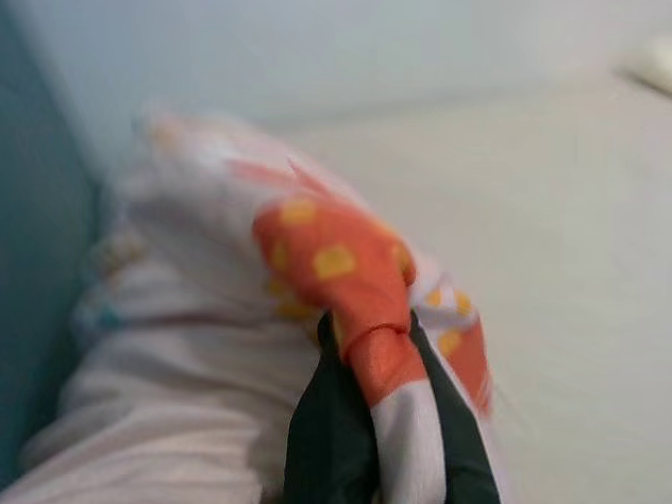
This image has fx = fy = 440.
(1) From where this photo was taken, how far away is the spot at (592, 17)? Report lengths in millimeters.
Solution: It's about 896 millimeters away.
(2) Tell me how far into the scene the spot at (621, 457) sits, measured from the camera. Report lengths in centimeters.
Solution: The depth is 41.0 centimeters.
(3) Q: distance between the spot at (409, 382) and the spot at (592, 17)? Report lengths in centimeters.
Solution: They're about 110.8 centimeters apart.
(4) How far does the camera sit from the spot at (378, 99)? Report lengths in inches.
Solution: Estimated at 33.9 inches.
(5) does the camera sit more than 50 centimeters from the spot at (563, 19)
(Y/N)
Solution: Y.
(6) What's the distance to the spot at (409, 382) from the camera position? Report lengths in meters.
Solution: It's about 0.065 meters away.
